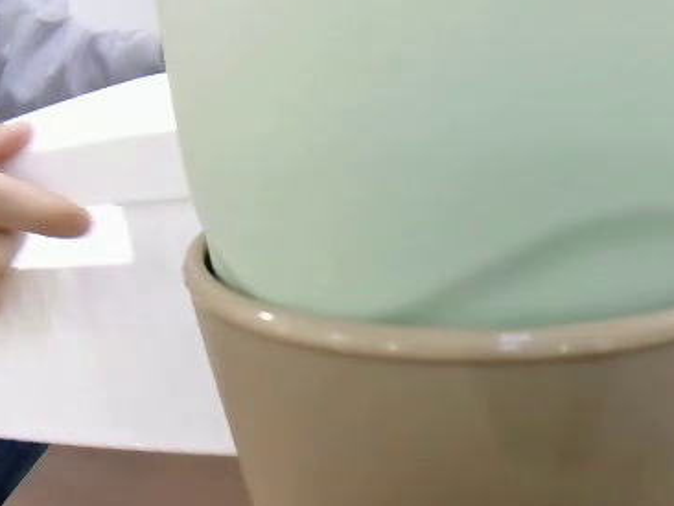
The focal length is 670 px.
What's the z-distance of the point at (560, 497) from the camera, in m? 0.061 m.
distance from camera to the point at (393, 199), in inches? 2.3 in.
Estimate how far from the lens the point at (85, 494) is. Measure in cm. 42.2 cm.
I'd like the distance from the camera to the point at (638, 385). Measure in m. 0.056 m.
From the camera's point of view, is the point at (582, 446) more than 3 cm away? Yes.
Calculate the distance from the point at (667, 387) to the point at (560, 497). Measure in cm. 1.6 cm.
